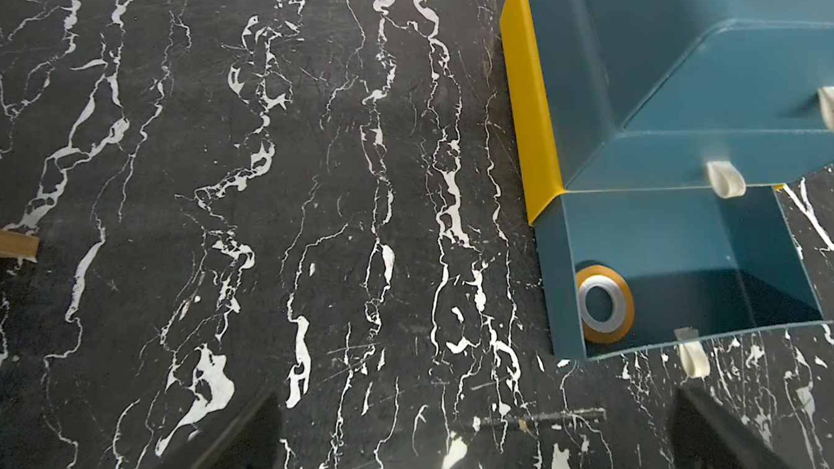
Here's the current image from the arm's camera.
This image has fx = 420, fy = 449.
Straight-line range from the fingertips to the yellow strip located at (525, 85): 10.7 in.
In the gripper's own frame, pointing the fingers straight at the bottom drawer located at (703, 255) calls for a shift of 7.7 in right and 5.2 in down.
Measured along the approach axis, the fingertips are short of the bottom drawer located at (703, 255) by 9.1 in.
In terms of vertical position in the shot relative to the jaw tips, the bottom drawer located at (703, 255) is further up.
